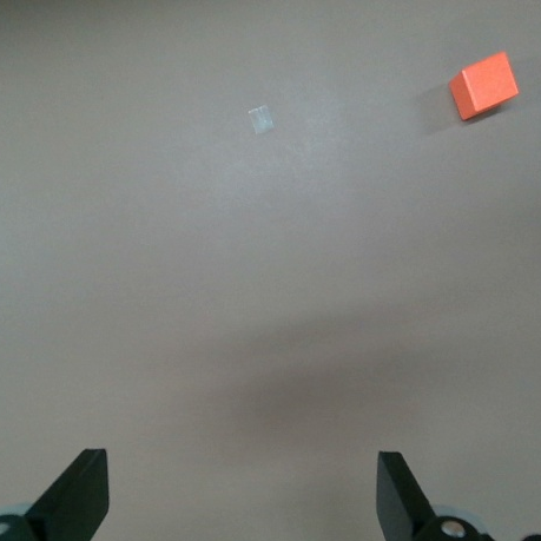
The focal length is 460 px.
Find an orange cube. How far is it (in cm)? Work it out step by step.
Location: (486, 83)
Edge pixels: (473, 63), (493, 106)
Apparent size = sqrt((493 - 473)**2 + (106 - 63)**2) = 47 px
Real size ~ 5.2 cm
Depth = focal length * real size / apparent size = 460 * 5.2 / 47 = 50.9 cm
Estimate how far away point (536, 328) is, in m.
0.577
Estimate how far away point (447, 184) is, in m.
0.559
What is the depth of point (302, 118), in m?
0.560
